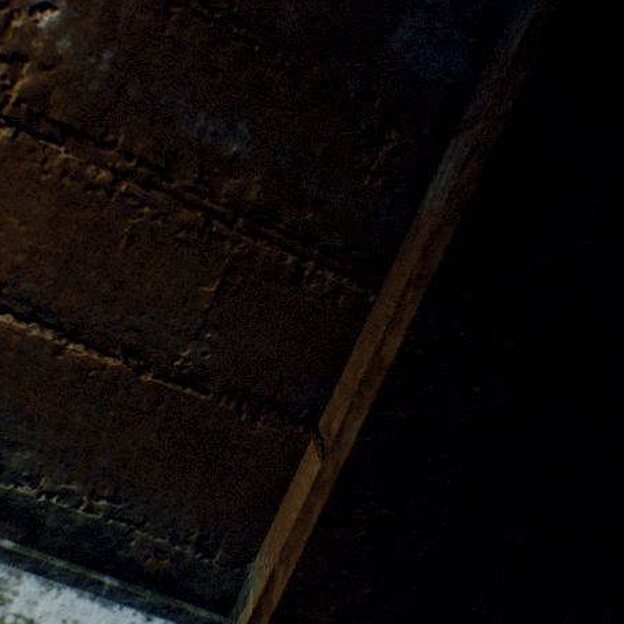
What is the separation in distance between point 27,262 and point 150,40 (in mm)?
469

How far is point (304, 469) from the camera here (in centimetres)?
85

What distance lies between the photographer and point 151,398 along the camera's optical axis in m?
0.85

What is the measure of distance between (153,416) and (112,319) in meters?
0.21

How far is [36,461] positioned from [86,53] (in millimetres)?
781

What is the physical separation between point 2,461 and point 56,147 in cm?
62

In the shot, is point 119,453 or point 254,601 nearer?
point 254,601

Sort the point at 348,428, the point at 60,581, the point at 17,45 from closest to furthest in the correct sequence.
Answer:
the point at 348,428 < the point at 17,45 < the point at 60,581

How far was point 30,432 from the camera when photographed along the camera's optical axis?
82 cm

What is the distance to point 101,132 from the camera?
803 mm

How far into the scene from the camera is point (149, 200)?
0.82 m

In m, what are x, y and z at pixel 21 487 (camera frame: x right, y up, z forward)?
(-0.59, -0.35, 0.83)

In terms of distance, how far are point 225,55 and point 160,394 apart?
2.16 ft

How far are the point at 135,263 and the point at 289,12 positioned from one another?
1.80 ft

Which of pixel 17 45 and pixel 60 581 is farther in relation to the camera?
pixel 60 581

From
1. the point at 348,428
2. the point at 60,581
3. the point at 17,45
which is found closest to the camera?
the point at 348,428

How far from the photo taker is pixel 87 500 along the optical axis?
0.85 meters

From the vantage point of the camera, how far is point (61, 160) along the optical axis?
796 millimetres

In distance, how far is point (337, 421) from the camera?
0.79m

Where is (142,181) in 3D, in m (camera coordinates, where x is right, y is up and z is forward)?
(-0.32, 0.24, 0.82)

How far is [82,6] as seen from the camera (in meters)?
0.78

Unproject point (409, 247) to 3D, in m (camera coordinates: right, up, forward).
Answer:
(0.18, 0.12, 0.84)

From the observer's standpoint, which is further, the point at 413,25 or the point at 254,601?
the point at 413,25
